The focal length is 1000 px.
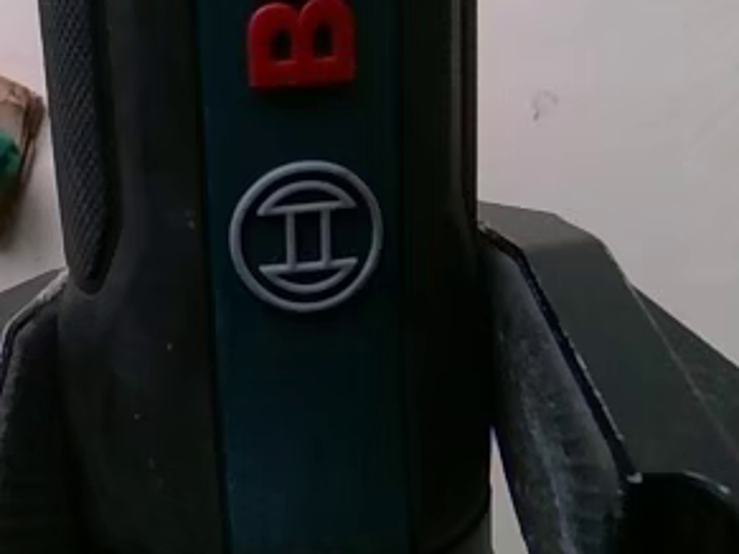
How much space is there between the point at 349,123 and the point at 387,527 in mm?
32

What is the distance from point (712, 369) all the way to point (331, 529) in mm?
29

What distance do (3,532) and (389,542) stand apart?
3.0cm

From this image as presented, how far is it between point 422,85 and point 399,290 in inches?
0.59

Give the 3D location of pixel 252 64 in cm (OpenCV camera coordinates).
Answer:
(-0.8, -1.4, 6.6)

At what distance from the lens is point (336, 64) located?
68 millimetres

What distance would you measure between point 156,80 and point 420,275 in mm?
24

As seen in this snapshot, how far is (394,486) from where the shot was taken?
3.11 inches

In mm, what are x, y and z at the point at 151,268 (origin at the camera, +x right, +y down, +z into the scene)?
(-16, -1, 71)

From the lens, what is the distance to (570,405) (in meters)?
0.071

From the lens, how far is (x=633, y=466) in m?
0.066

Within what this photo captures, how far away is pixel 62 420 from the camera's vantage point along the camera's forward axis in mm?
81

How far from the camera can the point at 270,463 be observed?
0.075 m

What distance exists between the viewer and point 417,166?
7.3cm

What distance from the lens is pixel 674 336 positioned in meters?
0.074

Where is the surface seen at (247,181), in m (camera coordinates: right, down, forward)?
(-0.009, -0.007, 0.069)

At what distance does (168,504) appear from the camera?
3.00 inches

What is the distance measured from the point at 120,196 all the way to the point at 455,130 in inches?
0.99
